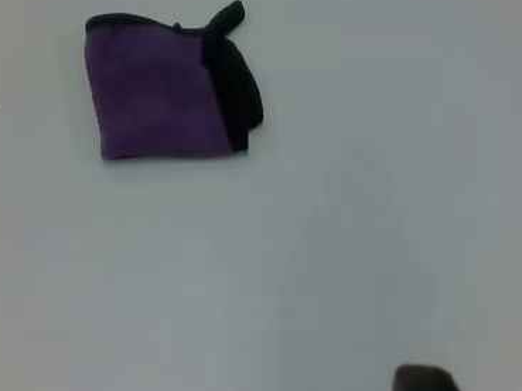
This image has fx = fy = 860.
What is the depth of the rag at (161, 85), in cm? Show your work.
True size: about 10.9 cm
Edge pixels: (90, 93), (252, 76)
Apparent size = sqrt((252 - 90)^2 + (93 - 76)^2) = 163 px
Depth = focal length * true size / apparent size = 860 * 10.9 / 163 = 57.5 cm
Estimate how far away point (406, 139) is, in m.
0.566
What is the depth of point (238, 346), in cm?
49.2
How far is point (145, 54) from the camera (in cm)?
58.0
